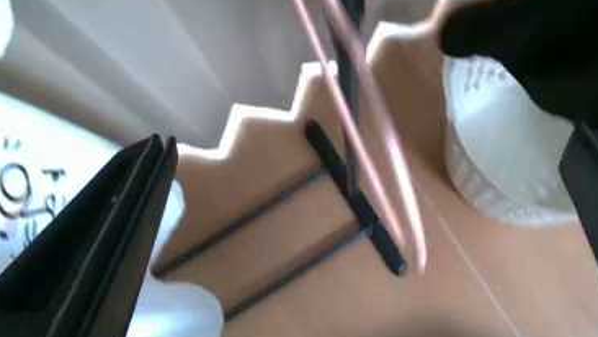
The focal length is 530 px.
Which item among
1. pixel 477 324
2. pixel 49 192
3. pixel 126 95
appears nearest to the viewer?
pixel 49 192

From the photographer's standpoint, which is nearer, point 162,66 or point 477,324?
point 162,66

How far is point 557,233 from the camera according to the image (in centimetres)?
113.5

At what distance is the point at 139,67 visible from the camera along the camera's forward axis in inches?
31.41

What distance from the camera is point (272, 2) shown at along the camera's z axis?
0.907 m

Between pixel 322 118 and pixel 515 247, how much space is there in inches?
20.41

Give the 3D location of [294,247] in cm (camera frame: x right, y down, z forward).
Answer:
(-0.8, 17.4, 118.3)

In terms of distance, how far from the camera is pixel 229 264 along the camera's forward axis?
1187mm

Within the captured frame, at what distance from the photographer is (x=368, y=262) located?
3.804 feet

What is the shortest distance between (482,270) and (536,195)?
0.204 m

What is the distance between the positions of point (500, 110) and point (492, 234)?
284mm

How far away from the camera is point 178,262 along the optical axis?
1189 millimetres

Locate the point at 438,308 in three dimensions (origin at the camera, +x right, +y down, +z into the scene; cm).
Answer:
(29.7, 29.6, 111.9)

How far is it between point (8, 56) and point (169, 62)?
287mm

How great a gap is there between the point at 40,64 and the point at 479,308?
926mm

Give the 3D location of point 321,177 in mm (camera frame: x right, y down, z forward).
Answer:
(51, 20, 1217)

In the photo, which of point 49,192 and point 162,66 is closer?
point 49,192

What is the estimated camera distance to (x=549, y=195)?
1.135 meters

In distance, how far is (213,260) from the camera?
119.3cm

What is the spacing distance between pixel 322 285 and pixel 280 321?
4.64 inches

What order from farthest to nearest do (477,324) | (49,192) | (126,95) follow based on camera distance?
(477,324), (126,95), (49,192)

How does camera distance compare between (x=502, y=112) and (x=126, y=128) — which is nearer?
(x=126, y=128)

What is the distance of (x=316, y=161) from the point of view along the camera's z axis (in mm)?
1232
